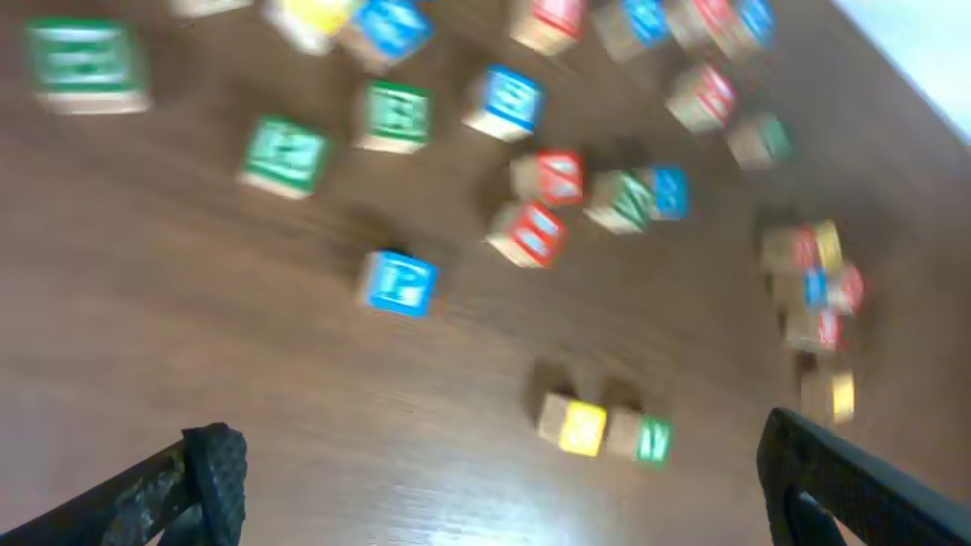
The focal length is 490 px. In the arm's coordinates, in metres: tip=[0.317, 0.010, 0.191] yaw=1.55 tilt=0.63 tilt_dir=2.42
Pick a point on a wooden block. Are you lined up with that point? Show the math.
Wooden block: pixel (527, 232)
Going straight down, the gripper lands at: (329, 336)
Error right in the image ≈ 0.112 m
Error up in the image ≈ 0.061 m
Image right, in the arm's axes = (cos(yaw), sin(yaw)) = (cos(1.55), sin(1.55)) = (0.021, 1.000)
Image up, in the arm's axes = (-sin(yaw), cos(yaw)) = (-1.000, 0.021)
Move = error right · image right + error up · image up = 0.112 · (0.021, 1.000) + 0.061 · (-1.000, 0.021) = (-0.059, 0.113) m
New position = tip + move = (0.317, 0.010) + (-0.059, 0.113) = (0.258, 0.123) m
Distance to move = √((-0.059)² + 0.113²) = 0.127 m
Lined up (within 0.02 m)? 0.127 ≥ 0.02, so no
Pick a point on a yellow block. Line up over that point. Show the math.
Yellow block: pixel (581, 434)
Going straight down, the gripper lands at: (329, 336)
Error right in the image ≈ 0.156 m
Error up in the image ≈ -0.068 m
Image right, in the arm's axes = (cos(yaw), sin(yaw)) = (cos(1.55), sin(1.55)) = (0.021, 1.000)
Image up, in the arm's axes = (-sin(yaw), cos(yaw)) = (-1.000, 0.021)
Move = error right · image right + error up · image up = 0.156 · (0.021, 1.000) + (-0.068) · (-1.000, 0.021) = (0.071, 0.155) m
New position = tip + move = (0.317, 0.010) + (0.071, 0.155) = (0.388, 0.165) m
Distance to move = √(0.071² + 0.155²) = 0.170 m
Already lined up (within 0.02 m)? 0.170 ≥ 0.02, so no
